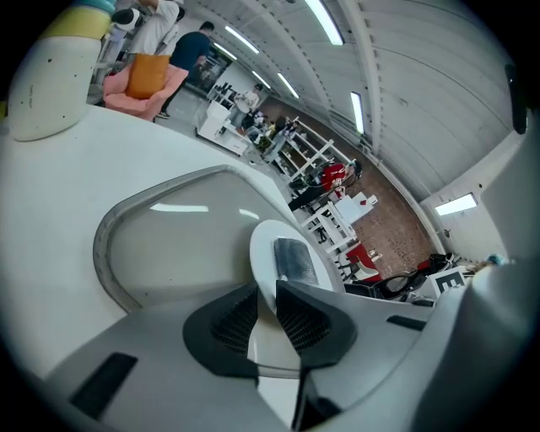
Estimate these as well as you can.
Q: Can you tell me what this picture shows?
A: A fisheye view from a gripper with dark ridged fingers at a white plate and a grey tray on a white table, with people and equipment in a large workshop-like room behind.
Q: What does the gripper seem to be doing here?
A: It seems to be handling a white plate at a grey tray.
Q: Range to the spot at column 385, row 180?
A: 2.71 m
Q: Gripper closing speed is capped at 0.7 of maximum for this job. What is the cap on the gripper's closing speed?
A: 0.7 of maximum
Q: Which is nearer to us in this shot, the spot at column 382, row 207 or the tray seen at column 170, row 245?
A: the tray seen at column 170, row 245
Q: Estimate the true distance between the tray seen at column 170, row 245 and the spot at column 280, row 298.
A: 0.10 m
